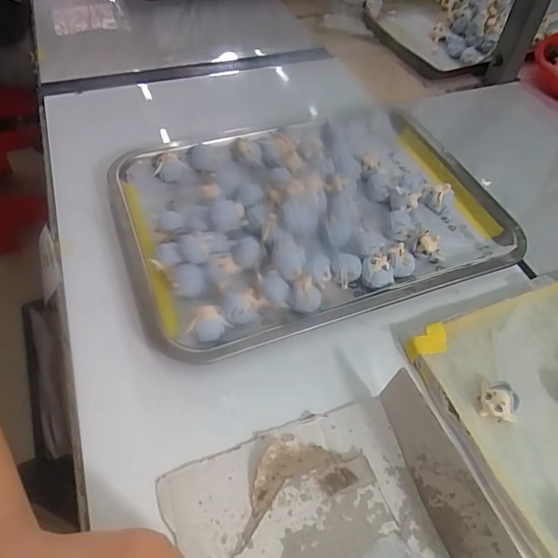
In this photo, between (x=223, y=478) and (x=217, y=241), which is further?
(x=217, y=241)

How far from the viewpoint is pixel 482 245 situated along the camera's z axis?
448 mm

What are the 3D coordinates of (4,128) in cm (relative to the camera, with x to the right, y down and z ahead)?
(-71.6, -39.3, 120.3)

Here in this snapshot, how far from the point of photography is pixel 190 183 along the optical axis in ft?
1.55

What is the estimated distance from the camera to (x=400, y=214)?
43.5 centimetres

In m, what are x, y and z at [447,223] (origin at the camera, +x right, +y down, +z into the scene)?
(0.168, -0.056, 0.458)

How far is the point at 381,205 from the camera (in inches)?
18.60

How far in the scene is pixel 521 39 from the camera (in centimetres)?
64.9

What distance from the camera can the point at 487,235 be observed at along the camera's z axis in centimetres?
45.4

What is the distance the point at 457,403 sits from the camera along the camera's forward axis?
13.33 inches

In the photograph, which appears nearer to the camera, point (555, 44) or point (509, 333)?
point (509, 333)

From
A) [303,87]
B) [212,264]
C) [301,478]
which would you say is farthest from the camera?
[303,87]

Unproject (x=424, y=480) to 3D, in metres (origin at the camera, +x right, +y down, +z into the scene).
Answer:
(0.094, 0.130, 0.297)

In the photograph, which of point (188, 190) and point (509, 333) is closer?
point (509, 333)

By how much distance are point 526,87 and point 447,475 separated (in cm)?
61.0

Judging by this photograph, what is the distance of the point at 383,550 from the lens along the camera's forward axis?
11.02 inches

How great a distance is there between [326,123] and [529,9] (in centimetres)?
33.7

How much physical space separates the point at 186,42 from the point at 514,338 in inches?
31.78

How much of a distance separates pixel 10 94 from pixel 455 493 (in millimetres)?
1269

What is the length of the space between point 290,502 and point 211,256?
0.648ft

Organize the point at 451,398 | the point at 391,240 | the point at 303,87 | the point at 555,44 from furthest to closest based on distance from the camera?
the point at 303,87 → the point at 555,44 → the point at 391,240 → the point at 451,398

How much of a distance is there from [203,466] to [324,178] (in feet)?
0.96

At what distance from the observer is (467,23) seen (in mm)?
753
